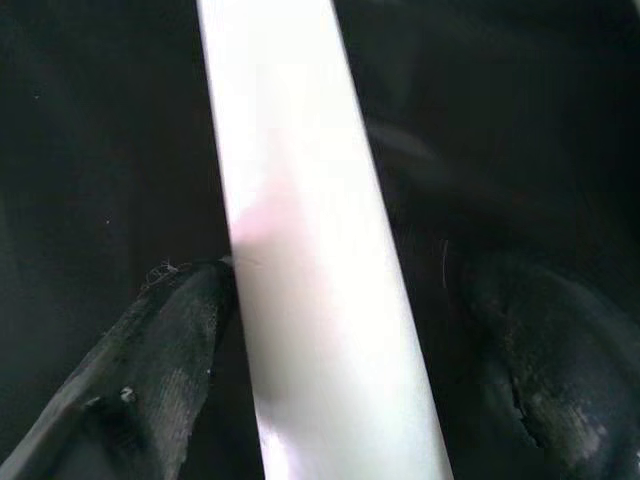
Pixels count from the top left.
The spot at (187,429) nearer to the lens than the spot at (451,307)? yes
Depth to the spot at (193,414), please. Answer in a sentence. The camera is separated from the spot at (193,414) by 2.9 inches.
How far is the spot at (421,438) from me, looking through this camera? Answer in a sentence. Relative to the camera, the spot at (421,438) sits at a depth of 3.2 inches.
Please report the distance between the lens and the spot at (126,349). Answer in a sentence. The camera sees the spot at (126,349) at a depth of 2.4 inches.
